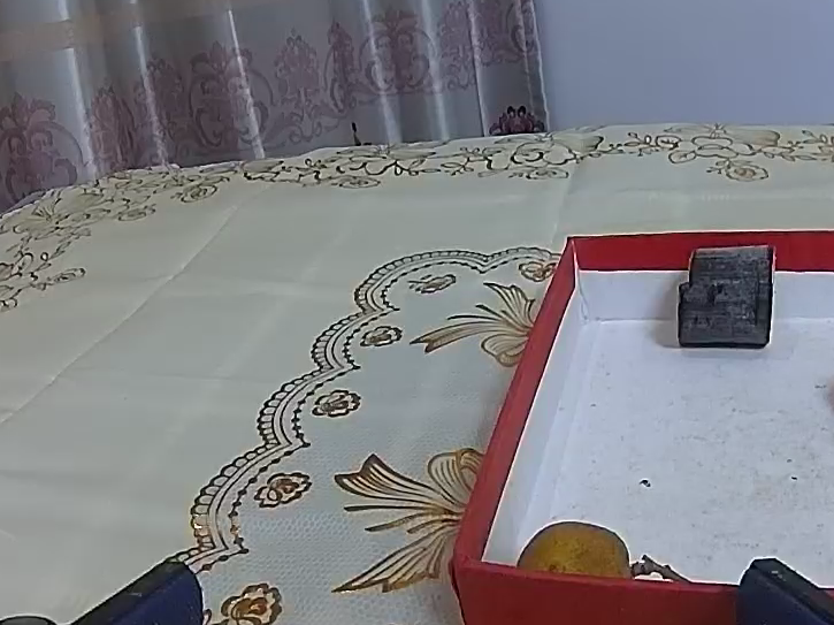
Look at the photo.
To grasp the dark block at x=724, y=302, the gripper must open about 3.2 centimeters.
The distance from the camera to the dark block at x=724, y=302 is 29.0 centimeters.
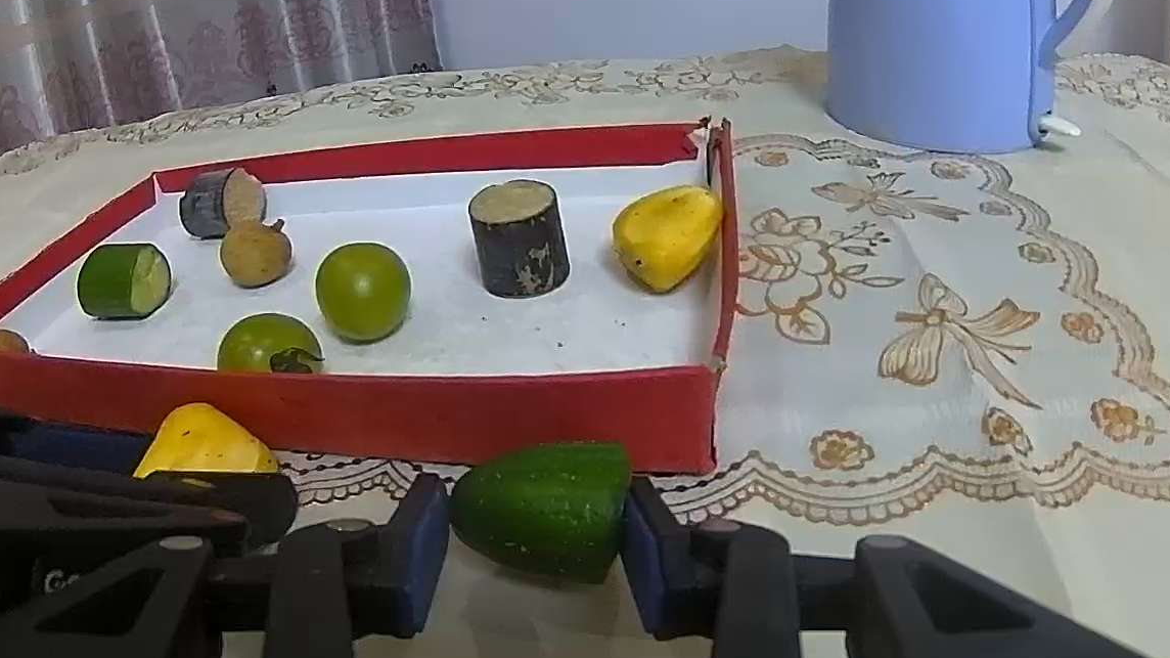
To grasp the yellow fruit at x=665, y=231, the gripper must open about 4.3 centimeters.
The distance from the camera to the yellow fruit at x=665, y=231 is 26.5 centimeters.
